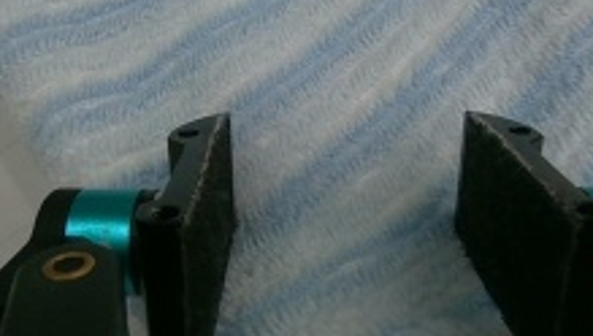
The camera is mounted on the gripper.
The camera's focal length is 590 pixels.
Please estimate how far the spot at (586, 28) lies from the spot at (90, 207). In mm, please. Looks like 96 mm.
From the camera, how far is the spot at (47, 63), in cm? Its depth is about 11.0 cm.
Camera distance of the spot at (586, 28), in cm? Somewhere near 11.3 cm.
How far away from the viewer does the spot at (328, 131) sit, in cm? Depth: 10.6 cm.
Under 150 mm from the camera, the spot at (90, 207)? Yes
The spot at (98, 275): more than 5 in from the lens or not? No
